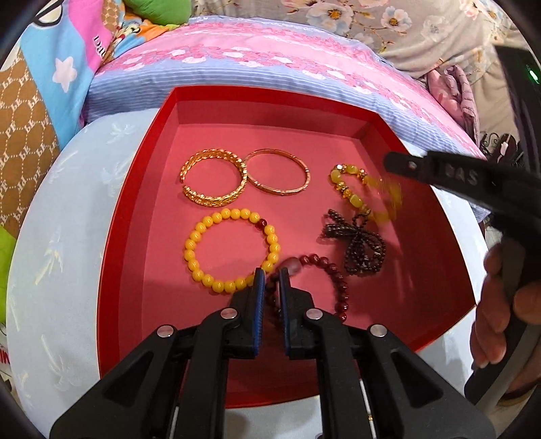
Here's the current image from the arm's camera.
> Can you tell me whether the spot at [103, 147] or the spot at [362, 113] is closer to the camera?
The spot at [103, 147].
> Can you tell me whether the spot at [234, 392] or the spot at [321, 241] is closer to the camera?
The spot at [234, 392].
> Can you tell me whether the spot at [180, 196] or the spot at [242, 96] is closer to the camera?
The spot at [180, 196].
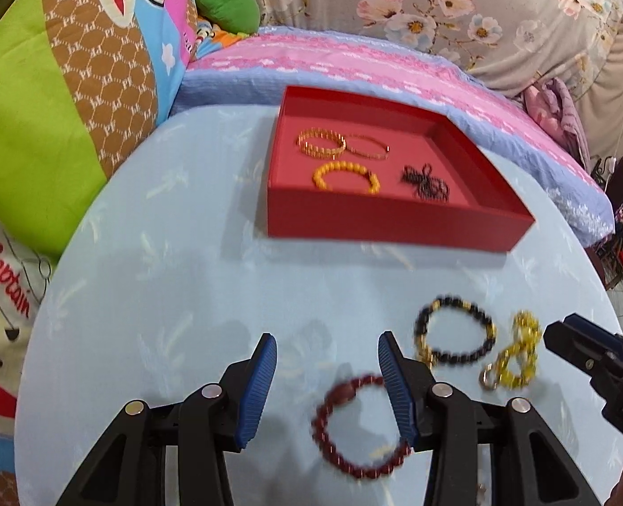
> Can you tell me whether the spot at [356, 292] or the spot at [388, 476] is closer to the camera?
The spot at [388, 476].
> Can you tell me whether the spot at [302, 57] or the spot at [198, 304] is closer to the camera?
The spot at [198, 304].
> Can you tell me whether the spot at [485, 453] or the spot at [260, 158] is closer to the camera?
The spot at [485, 453].
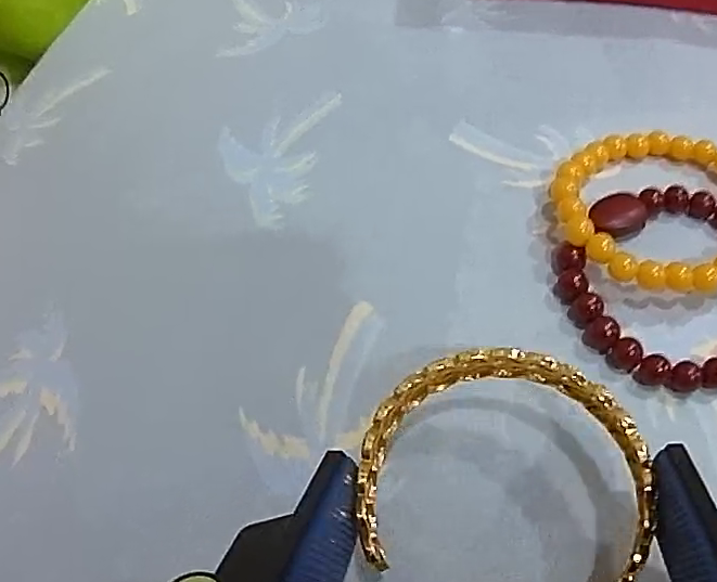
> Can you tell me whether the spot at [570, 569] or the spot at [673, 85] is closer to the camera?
The spot at [570, 569].
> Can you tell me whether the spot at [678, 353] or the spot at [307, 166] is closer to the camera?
The spot at [678, 353].
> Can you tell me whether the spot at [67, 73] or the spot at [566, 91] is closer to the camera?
The spot at [566, 91].
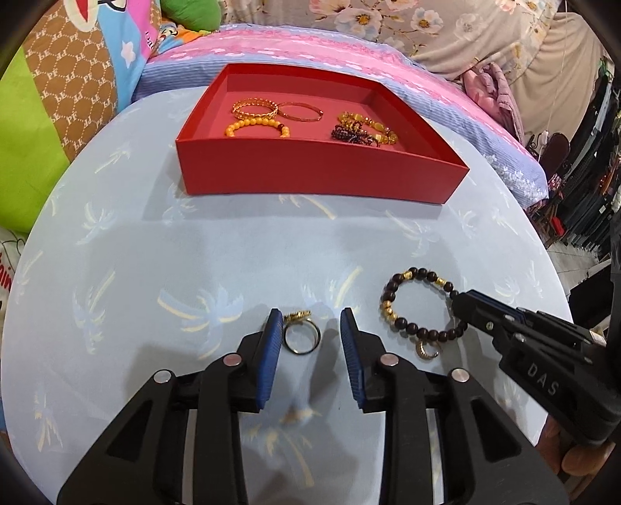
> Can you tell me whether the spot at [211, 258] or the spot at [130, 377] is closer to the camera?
The spot at [130, 377].
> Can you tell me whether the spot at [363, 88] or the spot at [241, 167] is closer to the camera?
The spot at [241, 167].
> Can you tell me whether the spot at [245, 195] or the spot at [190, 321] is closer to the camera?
The spot at [190, 321].
